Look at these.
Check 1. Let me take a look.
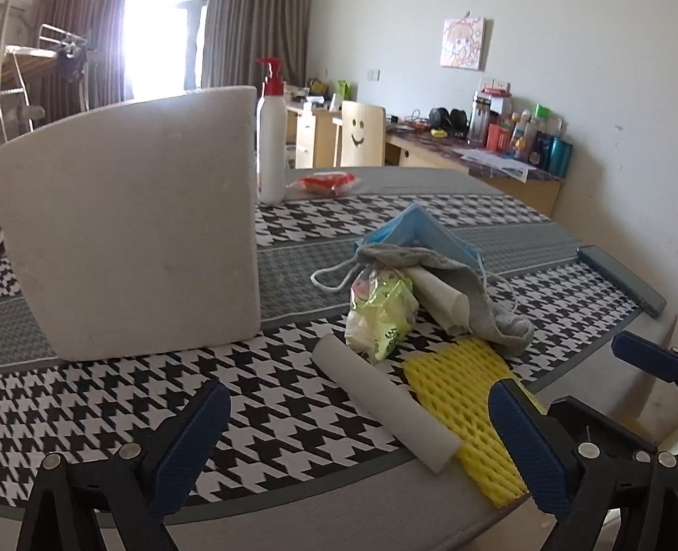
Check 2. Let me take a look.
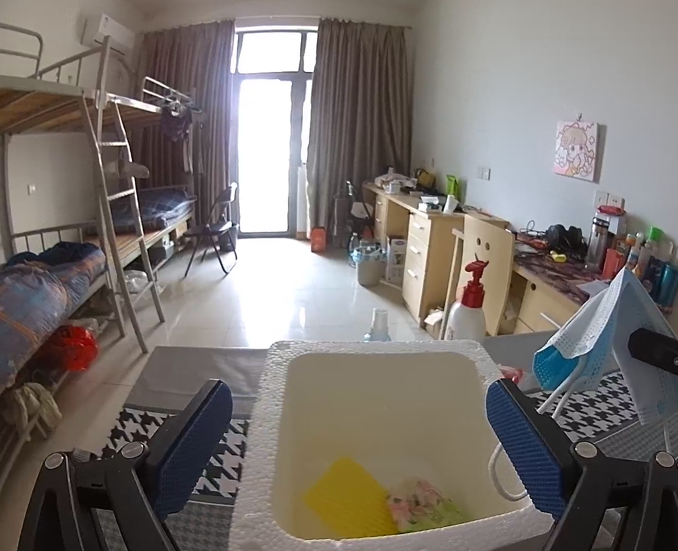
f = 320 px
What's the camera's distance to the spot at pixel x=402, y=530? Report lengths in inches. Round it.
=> 7
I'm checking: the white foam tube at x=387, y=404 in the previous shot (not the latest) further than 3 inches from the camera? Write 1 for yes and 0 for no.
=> 1
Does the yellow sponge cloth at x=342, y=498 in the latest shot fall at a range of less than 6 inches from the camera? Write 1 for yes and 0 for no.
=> 0
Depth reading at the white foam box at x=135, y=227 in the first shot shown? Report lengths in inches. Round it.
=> 6
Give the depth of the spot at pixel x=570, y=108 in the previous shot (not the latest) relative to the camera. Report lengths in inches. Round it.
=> 35
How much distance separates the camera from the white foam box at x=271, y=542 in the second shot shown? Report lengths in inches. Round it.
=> 4
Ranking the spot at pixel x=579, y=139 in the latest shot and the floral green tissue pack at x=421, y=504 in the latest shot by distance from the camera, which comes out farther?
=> spot at pixel x=579, y=139 in the latest shot
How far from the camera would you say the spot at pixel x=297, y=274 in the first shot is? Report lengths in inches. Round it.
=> 11
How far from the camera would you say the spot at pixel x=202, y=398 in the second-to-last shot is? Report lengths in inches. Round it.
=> 3
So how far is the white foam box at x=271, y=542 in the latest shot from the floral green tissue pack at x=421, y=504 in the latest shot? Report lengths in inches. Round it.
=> 6
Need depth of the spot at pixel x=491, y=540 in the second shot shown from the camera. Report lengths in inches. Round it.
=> 4
